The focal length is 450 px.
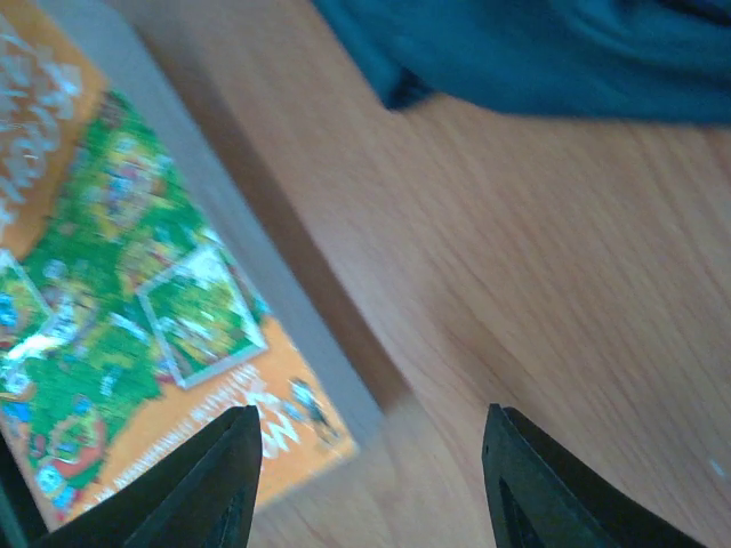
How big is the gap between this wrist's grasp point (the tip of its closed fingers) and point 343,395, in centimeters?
5.3

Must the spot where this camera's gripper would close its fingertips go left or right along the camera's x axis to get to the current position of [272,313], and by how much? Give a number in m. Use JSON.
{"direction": "left", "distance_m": 0.032}

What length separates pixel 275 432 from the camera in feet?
0.478

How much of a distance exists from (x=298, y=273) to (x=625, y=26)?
0.124m

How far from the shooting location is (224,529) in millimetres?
80

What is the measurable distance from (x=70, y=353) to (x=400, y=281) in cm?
12.9

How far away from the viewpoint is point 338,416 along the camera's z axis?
0.139 m

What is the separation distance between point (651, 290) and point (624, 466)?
0.057m

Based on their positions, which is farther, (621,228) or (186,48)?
(186,48)

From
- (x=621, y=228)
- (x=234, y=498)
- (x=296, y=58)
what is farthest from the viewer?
(x=296, y=58)

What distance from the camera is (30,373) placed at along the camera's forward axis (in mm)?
177

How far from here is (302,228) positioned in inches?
6.68

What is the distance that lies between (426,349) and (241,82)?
126 mm

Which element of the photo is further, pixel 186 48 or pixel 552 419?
pixel 186 48

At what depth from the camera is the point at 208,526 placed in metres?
0.075

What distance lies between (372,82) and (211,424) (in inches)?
4.64

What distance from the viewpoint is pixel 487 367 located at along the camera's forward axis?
15.3 centimetres

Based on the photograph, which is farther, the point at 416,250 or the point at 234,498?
the point at 416,250

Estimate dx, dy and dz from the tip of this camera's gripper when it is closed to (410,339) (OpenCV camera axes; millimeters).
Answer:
(15, -10, 64)

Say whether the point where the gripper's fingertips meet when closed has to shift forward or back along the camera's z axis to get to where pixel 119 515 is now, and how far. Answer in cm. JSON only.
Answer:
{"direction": "back", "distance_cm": 4.0}

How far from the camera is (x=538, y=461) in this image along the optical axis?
2.75 inches

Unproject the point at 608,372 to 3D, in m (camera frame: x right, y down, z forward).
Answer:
(0.078, 0.032, 0.143)

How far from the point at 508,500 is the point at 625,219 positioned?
0.328 feet

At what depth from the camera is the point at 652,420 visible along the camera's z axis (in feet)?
0.458

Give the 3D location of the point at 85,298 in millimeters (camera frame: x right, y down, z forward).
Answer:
(-106, 10, 167)

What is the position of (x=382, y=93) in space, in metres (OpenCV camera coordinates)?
(0.005, -0.060, 0.149)

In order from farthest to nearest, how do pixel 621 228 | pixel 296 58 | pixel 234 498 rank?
pixel 296 58, pixel 621 228, pixel 234 498
